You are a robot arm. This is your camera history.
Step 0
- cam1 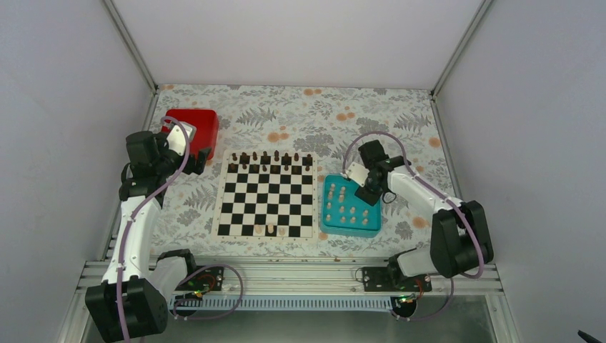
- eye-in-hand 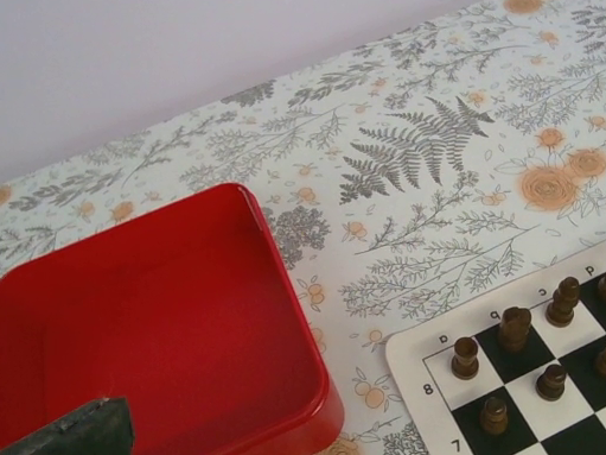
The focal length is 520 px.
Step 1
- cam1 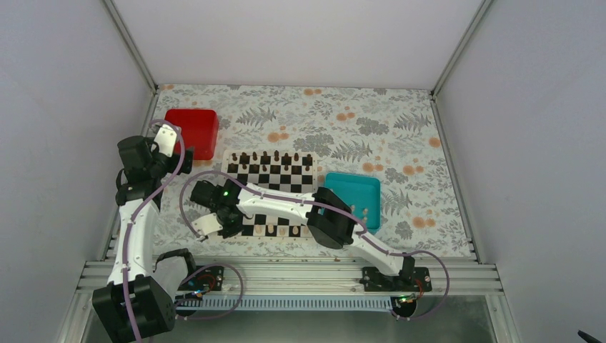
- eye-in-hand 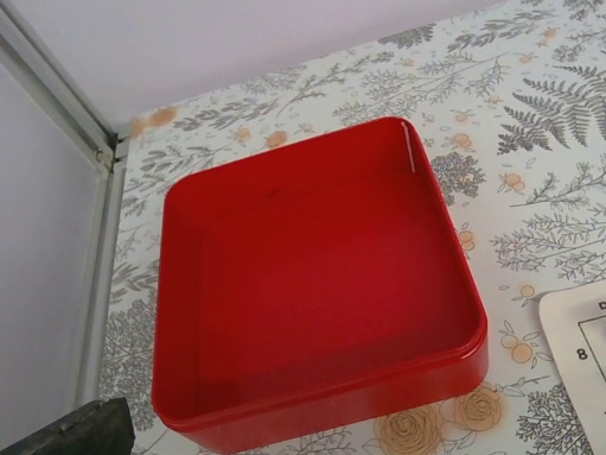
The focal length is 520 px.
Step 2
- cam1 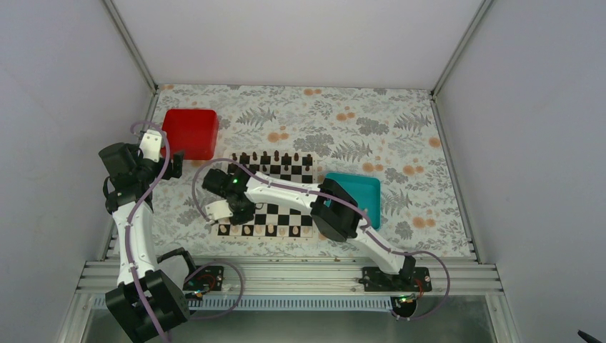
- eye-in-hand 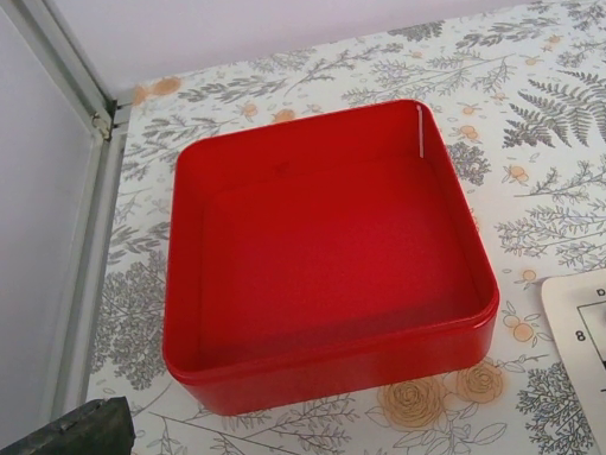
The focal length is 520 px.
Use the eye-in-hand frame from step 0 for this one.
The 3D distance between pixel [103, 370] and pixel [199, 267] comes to 10 centimetres.
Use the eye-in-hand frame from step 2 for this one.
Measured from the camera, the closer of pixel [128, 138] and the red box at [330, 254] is the red box at [330, 254].
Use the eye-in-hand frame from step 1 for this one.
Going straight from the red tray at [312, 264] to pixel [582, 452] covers 20 centimetres.
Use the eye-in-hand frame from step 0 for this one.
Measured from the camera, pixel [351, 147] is 45 centimetres away.
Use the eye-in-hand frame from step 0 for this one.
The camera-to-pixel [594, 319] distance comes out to 31 centimetres.
